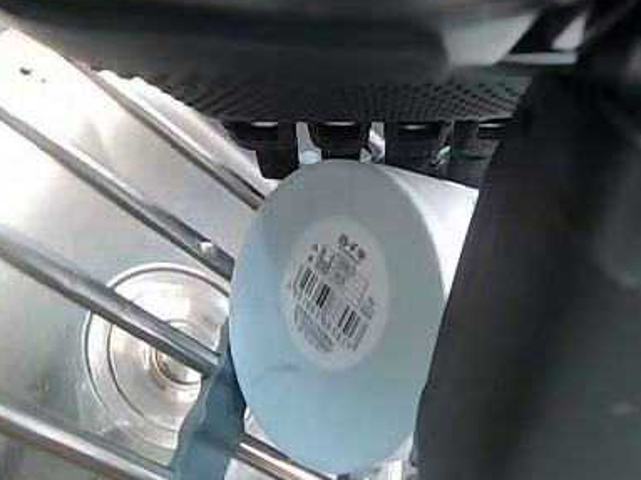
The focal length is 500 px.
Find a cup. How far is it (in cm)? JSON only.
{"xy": [348, 260], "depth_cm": 9.3}
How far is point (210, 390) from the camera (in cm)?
12.7
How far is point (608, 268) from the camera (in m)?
0.044
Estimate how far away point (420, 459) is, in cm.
7.0
